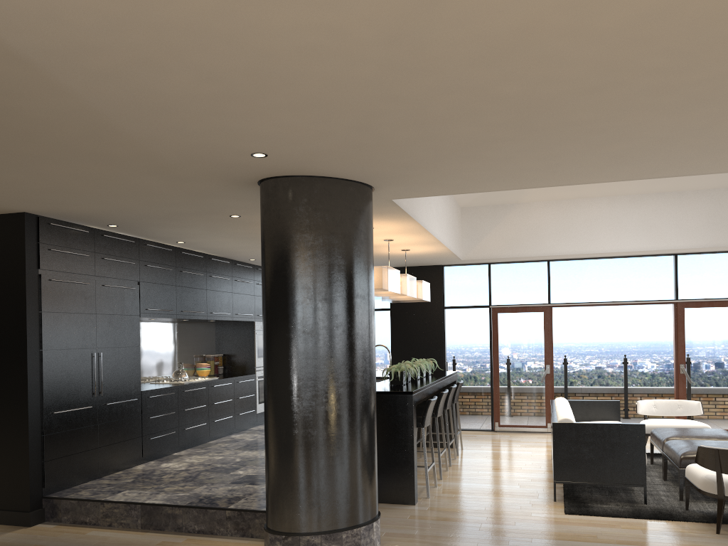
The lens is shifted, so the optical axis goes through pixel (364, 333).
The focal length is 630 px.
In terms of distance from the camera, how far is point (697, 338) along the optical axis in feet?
30.6

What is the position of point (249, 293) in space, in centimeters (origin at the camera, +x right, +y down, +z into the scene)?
(-174, -60, 956)

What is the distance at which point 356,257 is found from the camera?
4596mm

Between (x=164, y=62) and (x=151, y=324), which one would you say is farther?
(x=151, y=324)

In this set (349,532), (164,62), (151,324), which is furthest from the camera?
(151,324)

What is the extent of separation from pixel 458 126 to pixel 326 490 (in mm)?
2581

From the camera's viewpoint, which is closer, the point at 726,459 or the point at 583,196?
the point at 726,459

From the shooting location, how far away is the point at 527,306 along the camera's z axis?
9.97 m

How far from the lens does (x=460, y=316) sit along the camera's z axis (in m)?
10.4

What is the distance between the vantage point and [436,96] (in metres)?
2.98

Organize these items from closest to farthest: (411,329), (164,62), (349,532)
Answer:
1. (164,62)
2. (349,532)
3. (411,329)

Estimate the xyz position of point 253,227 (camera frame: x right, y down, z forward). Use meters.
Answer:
(-1.14, -1.09, 6.45)

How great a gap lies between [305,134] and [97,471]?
438 cm

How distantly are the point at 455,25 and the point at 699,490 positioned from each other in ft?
14.5

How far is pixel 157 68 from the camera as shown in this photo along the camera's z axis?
8.59 feet

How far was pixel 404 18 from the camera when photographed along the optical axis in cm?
224

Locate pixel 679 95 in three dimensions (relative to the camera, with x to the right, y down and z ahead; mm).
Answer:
(1523, -1148, 3032)

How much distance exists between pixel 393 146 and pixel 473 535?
10.0 ft

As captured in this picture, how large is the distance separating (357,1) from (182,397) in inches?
249

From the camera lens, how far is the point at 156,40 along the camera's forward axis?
2.37m

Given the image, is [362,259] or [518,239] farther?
[518,239]

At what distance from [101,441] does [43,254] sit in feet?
6.32

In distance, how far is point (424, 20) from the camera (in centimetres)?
226
